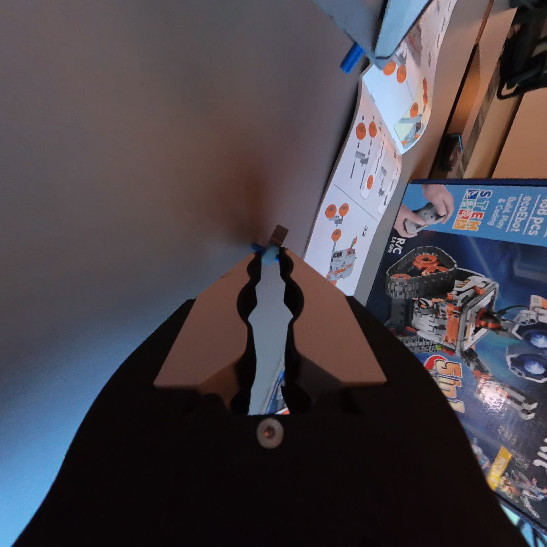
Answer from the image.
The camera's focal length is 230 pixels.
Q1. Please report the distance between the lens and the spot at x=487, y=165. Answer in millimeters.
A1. 4839

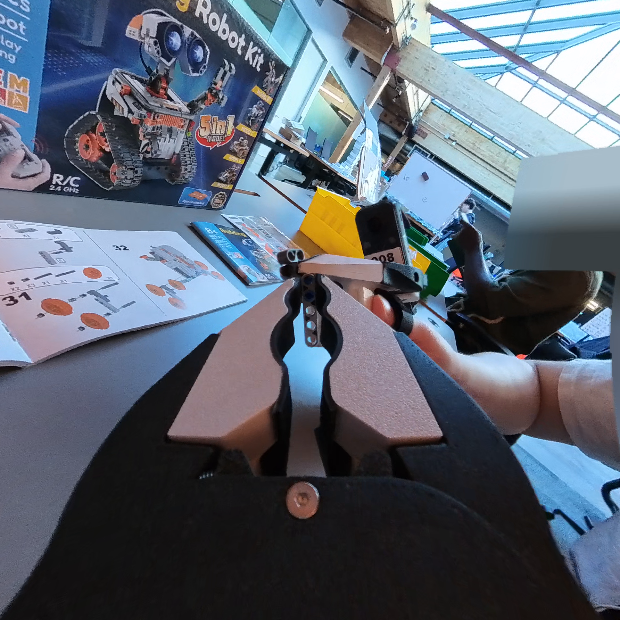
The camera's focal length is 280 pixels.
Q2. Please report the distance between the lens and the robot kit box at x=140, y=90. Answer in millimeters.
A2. 256

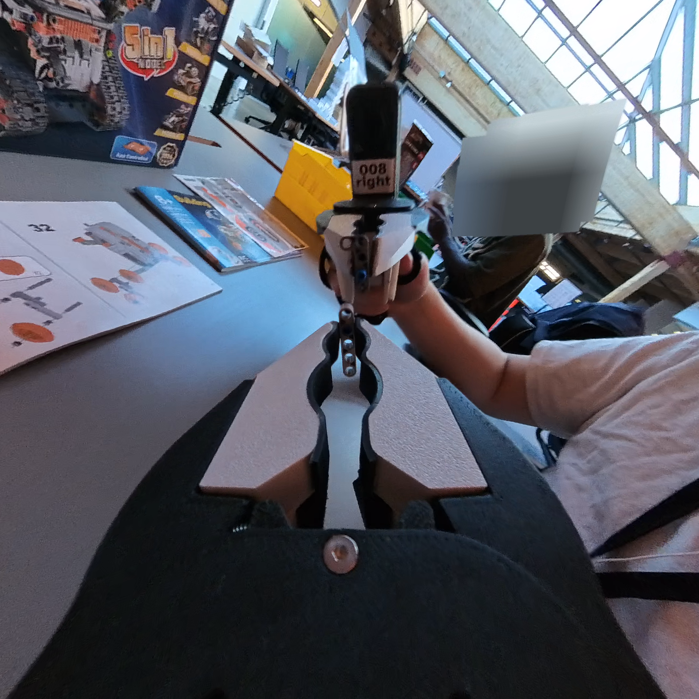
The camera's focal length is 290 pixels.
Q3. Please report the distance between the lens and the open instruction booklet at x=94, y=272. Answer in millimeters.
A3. 210

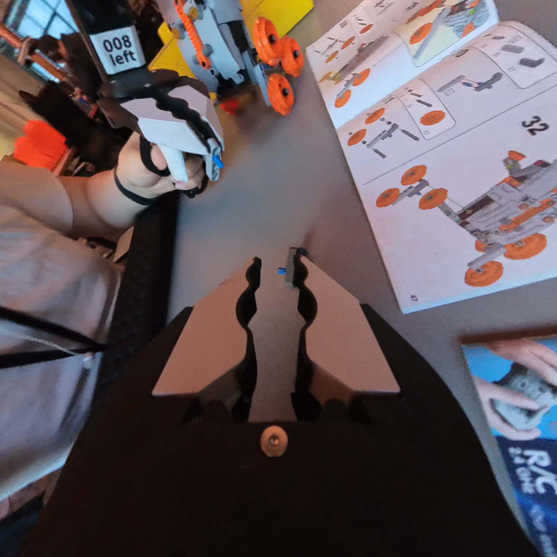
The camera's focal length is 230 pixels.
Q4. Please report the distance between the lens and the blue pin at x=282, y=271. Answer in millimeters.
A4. 190

